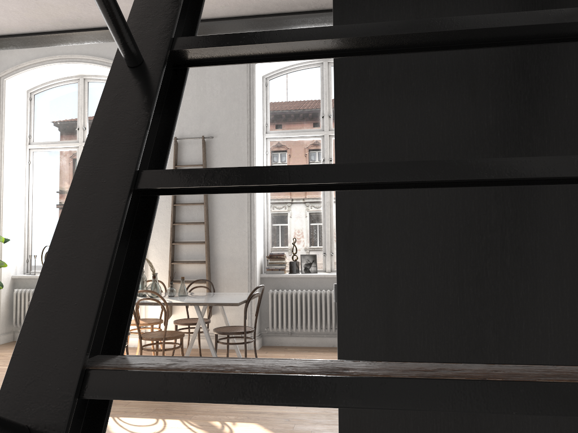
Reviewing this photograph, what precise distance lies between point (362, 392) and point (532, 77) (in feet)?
3.17

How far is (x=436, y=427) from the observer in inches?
44.2

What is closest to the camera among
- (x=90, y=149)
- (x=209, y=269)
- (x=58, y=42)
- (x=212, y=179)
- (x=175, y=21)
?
(x=212, y=179)

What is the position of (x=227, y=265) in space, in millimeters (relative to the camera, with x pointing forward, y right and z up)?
(6541, -808, -589)

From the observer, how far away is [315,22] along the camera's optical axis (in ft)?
8.36

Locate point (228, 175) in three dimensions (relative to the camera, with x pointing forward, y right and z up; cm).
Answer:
(59, -7, 5)

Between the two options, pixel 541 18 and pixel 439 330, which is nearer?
pixel 541 18

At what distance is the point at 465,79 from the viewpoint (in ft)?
3.78

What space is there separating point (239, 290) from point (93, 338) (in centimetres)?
606

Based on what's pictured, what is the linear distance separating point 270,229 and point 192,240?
110 centimetres

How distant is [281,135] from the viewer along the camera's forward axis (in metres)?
7.00

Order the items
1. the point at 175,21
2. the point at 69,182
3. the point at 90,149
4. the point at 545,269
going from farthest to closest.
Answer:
the point at 69,182
the point at 545,269
the point at 175,21
the point at 90,149

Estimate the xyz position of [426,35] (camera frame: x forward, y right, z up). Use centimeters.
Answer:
(70, 19, 26)

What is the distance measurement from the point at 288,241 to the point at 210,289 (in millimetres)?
1255

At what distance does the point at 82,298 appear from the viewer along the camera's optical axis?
52 centimetres

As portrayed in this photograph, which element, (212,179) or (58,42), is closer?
(212,179)

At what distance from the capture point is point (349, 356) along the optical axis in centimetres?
116

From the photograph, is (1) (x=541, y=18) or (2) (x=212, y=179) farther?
(1) (x=541, y=18)

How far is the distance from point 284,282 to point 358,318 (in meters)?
5.57

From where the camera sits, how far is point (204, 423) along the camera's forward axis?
147 inches

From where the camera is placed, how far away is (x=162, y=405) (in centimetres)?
416

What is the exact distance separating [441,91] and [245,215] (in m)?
5.47

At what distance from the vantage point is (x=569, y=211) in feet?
3.63
